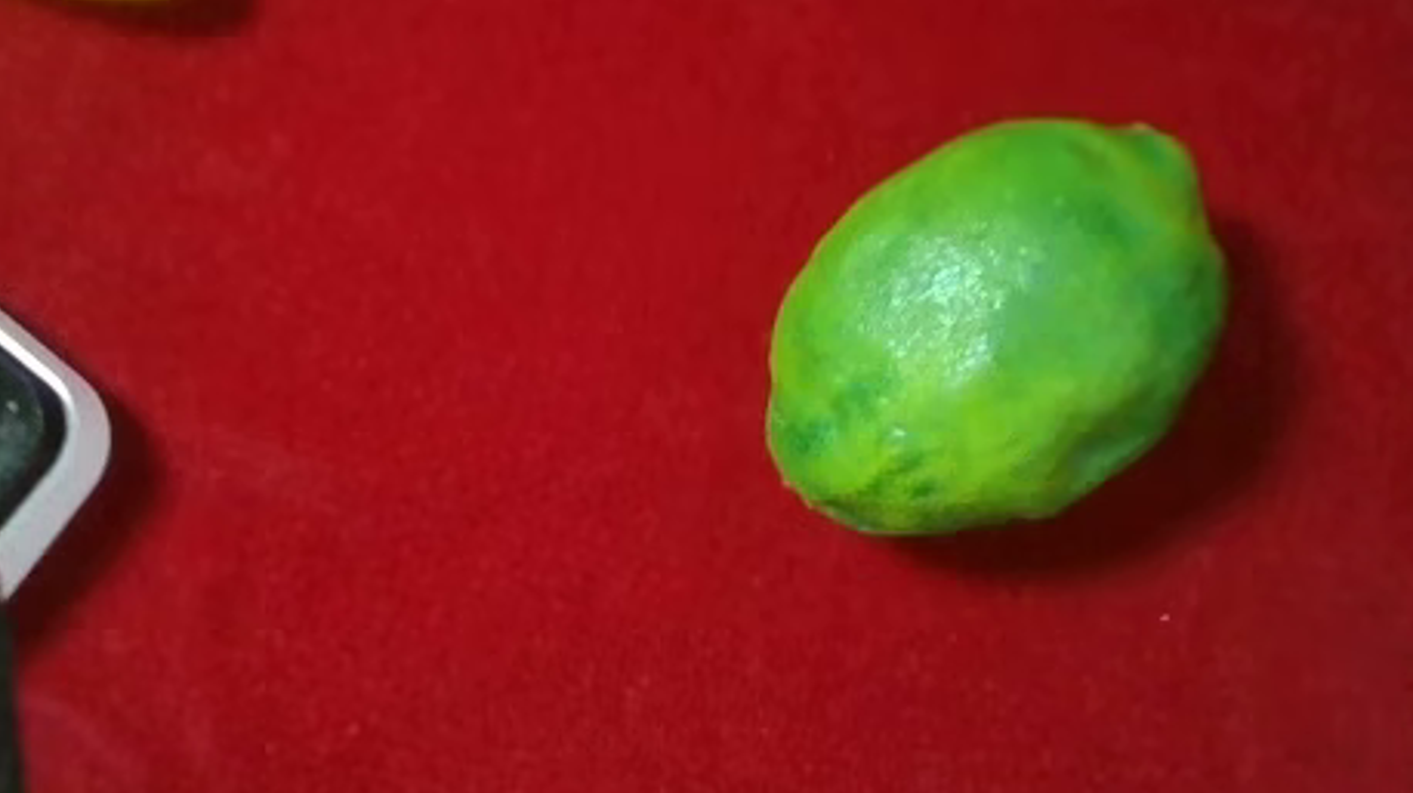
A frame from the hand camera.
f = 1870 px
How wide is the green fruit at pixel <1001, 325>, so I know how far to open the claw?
Approx. 0.074 meters
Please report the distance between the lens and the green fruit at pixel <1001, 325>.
Approx. 0.305 meters
